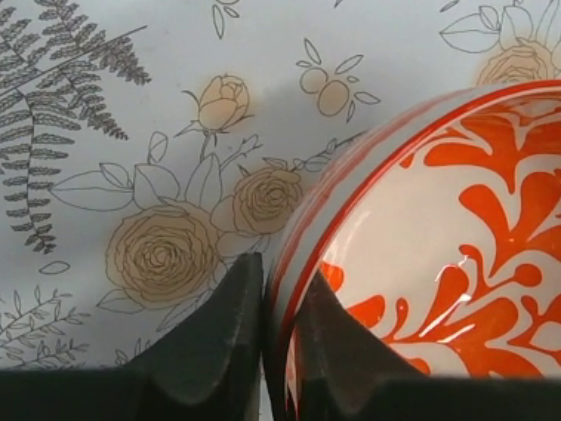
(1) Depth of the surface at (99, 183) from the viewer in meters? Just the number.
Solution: 0.184
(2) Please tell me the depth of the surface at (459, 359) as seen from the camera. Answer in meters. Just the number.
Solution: 0.180
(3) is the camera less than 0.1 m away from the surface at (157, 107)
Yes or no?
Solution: no
